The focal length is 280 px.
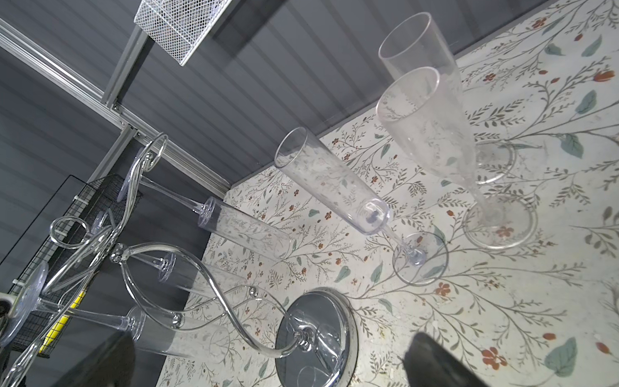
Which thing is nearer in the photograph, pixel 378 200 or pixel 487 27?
pixel 378 200

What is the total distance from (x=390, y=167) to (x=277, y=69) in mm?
340

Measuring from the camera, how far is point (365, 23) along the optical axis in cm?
54.9

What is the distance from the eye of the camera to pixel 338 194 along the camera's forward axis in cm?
28.9

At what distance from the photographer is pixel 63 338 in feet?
1.934

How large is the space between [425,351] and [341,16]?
1.894ft

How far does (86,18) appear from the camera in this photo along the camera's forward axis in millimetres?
587

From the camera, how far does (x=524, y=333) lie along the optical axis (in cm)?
29.6

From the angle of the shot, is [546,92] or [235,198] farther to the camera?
[235,198]

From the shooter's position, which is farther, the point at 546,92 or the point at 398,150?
the point at 398,150

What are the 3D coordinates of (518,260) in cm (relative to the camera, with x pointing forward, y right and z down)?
(32.8, 21.5, 6.5)

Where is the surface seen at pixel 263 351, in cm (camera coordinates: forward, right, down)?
(34.2, -5.9, 18.2)

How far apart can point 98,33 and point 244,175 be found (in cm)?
55.8

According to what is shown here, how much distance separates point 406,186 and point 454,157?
21.0 centimetres

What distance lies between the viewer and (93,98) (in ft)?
2.465

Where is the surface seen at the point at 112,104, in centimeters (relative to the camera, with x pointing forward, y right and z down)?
(77.3, -60.5, -25.4)

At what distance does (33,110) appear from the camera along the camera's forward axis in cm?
64.7

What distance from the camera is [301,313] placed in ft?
1.483

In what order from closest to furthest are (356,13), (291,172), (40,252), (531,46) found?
(291,172)
(531,46)
(356,13)
(40,252)

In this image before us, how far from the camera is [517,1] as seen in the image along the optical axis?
506 millimetres

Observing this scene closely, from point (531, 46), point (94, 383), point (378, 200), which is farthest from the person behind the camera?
point (531, 46)

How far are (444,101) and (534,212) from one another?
0.195 m

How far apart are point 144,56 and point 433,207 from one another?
72.0 centimetres
